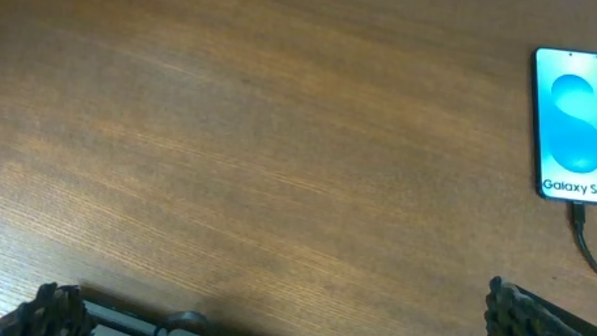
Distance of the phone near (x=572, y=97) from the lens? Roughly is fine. That's 42 cm.
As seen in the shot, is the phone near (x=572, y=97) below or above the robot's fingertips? The phone near (x=572, y=97) appears above the robot's fingertips in the shot.
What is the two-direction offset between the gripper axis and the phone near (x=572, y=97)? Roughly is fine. It's 28 cm right and 6 cm down.
